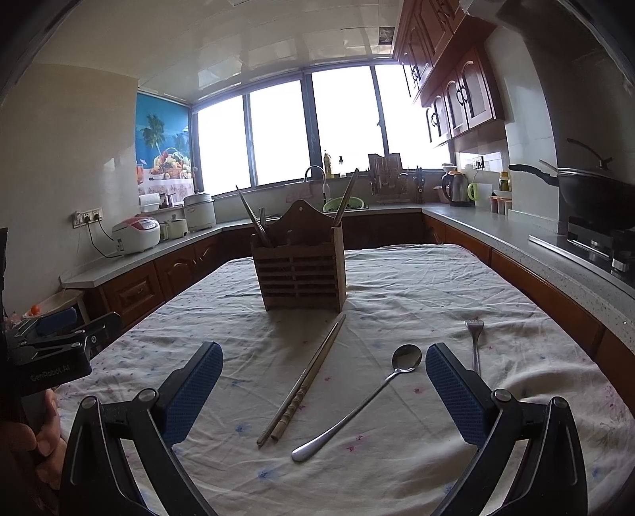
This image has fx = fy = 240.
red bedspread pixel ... Not in the image
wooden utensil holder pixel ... column 300, row 268
